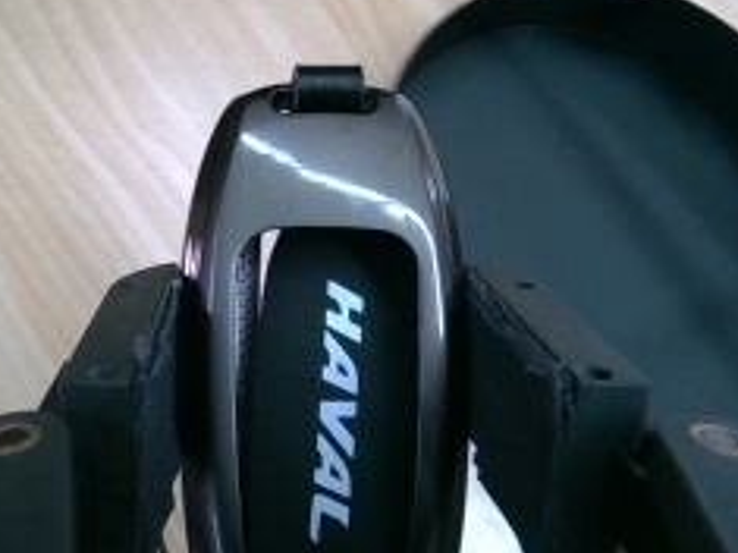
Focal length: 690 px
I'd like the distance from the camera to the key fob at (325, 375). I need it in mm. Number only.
85

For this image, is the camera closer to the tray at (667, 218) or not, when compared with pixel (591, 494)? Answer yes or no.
no

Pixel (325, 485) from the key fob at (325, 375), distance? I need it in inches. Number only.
0.5

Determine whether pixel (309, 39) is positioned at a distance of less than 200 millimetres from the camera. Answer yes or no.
no

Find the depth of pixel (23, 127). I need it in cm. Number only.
23.7

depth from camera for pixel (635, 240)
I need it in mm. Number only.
267

